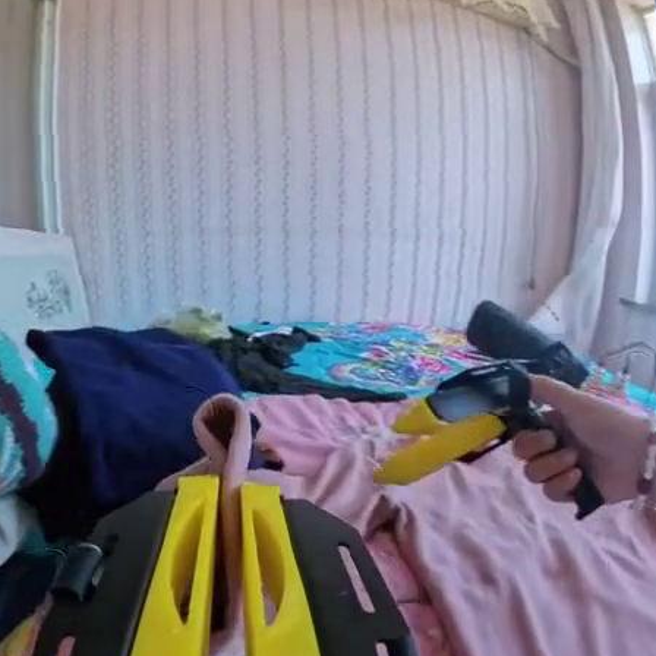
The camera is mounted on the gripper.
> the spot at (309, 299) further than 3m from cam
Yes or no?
no
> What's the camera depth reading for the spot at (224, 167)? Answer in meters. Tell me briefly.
The camera is separated from the spot at (224, 167) by 1.91m.
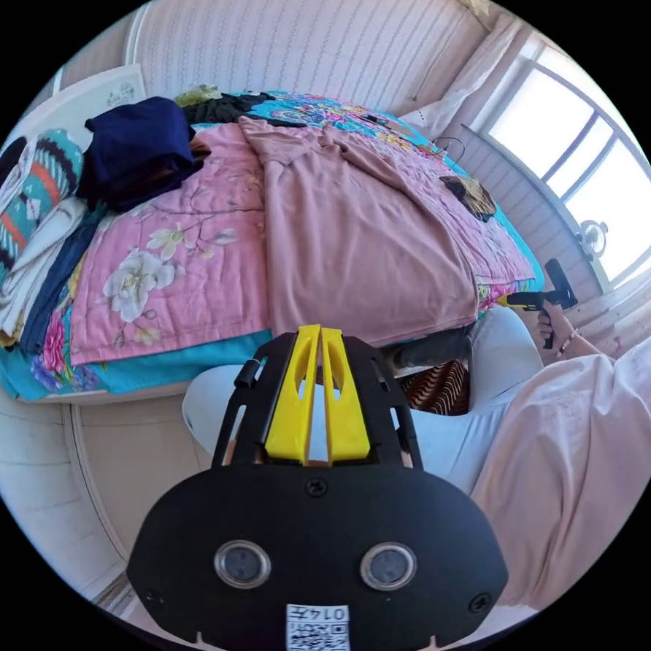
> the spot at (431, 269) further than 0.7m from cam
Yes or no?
no
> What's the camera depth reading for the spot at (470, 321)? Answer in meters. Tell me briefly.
The camera is separated from the spot at (470, 321) by 0.45m.
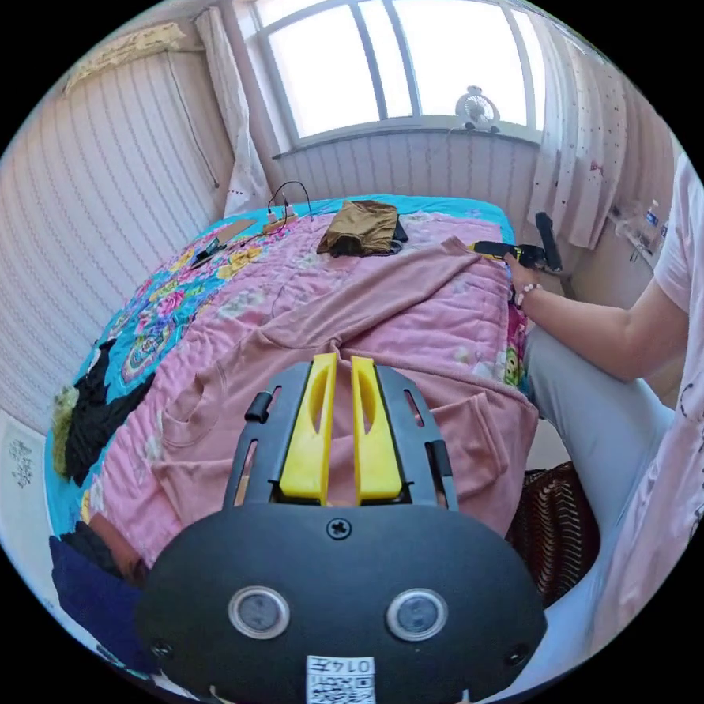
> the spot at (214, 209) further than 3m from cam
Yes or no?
no
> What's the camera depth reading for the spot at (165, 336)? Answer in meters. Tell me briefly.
The camera is separated from the spot at (165, 336) by 0.62m.
